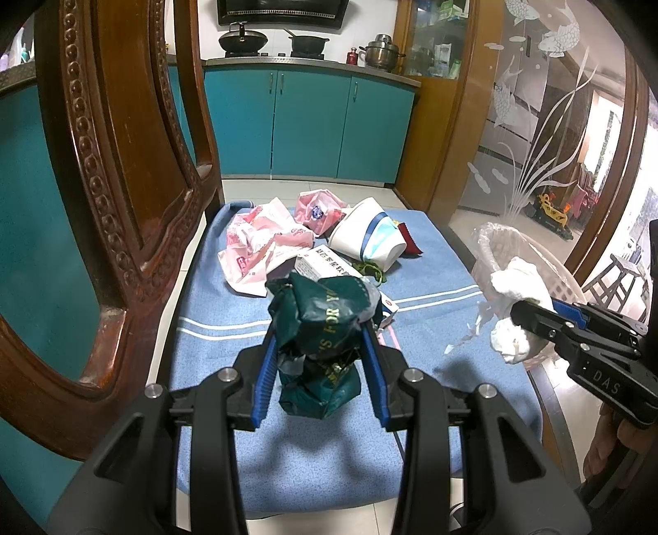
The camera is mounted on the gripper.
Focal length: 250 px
Prompt: Do you have the blue cloth in sight? Answer yes or no.
Response: Yes.

Prompt: If you measured straight from the crumpled dark green bag located at x=325, y=317 to the point at x=167, y=272 with a ruler, what would you get?
Response: Looks like 16.6 cm.

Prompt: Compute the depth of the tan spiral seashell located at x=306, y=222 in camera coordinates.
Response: I can't find the tan spiral seashell in this picture.

